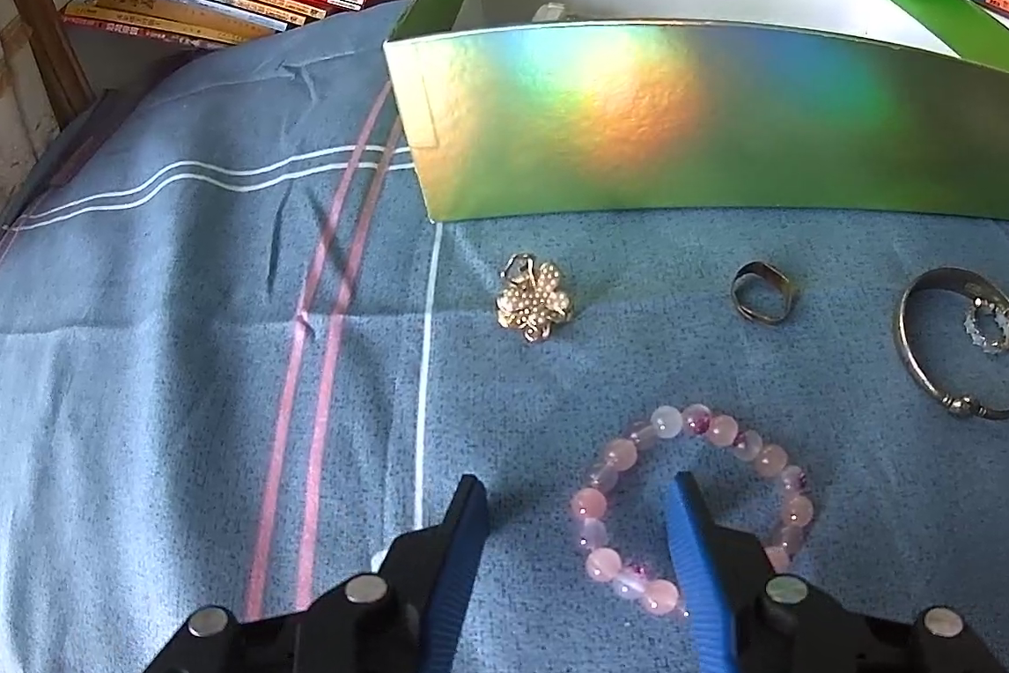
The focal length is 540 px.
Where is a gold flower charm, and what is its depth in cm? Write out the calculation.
Location: (530, 302)
Endpoints: (501, 278), (569, 319)
Size in the image = √((569 − 501)² + (319 − 278)²) = 79 px
Actual size ≈ 2.2 cm
Distance from the camera = focal length × actual size / size in the image = 540 × 2.2 / 79 = 15.0 cm
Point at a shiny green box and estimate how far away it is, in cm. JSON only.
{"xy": [702, 83], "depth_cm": 14.4}
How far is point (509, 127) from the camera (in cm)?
15.6
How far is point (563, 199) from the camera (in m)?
0.18
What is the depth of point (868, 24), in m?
0.29
